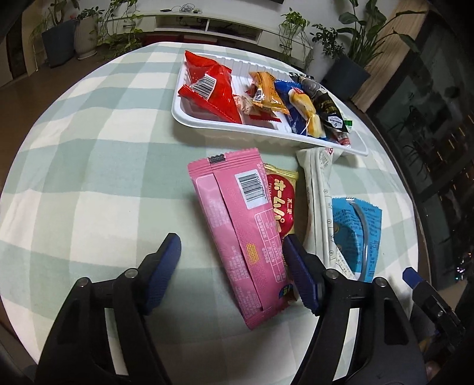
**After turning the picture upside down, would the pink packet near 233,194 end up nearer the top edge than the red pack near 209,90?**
Yes

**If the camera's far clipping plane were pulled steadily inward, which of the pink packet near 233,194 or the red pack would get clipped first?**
The red pack

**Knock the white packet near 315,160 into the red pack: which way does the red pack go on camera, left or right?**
Left

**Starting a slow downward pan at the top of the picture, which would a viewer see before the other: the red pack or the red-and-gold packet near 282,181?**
The red pack

